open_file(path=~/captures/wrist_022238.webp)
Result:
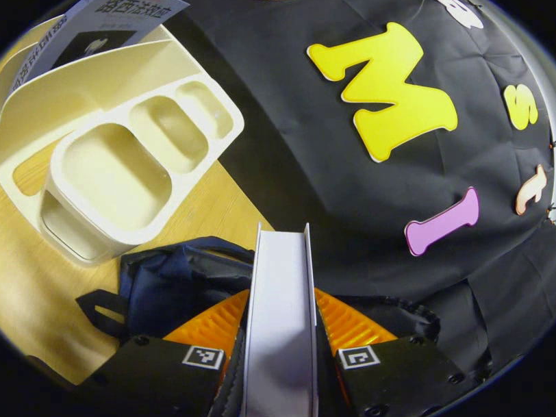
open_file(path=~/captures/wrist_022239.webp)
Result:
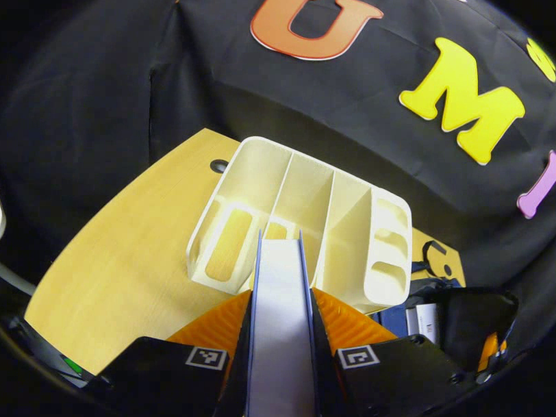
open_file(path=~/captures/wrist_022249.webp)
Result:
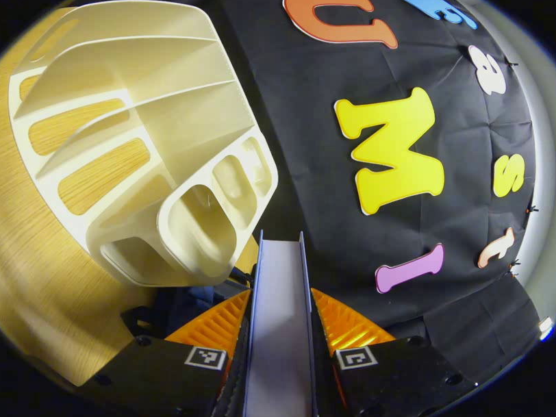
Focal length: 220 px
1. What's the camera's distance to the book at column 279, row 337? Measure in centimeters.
9.8 cm
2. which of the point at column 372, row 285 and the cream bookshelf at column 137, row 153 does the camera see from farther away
The point at column 372, row 285
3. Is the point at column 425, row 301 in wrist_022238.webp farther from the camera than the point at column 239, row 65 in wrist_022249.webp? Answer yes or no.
Yes
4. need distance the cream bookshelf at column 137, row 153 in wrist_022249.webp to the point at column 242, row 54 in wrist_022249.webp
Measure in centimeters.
36.2 cm
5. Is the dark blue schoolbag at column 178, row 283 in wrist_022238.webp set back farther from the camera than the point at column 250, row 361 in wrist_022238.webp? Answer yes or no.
Yes
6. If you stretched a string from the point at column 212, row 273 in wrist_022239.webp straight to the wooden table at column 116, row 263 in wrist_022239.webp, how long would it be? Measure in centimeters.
18.3 cm
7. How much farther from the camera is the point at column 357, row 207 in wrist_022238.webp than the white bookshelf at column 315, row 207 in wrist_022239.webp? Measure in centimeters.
10.9 cm
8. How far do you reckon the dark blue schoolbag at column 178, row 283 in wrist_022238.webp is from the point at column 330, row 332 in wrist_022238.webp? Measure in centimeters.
21.7 cm
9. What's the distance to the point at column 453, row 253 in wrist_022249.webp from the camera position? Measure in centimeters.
59.0 cm
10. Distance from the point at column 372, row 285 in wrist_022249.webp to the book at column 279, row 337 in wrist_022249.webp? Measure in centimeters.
68.2 cm
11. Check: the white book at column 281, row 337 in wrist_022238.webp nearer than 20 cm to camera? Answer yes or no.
Yes
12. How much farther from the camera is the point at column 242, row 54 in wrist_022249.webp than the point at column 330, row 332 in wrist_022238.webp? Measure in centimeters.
29.8 cm
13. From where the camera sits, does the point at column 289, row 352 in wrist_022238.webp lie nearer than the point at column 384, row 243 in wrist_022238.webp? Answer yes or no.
Yes
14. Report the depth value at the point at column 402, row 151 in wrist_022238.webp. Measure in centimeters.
44.6 cm
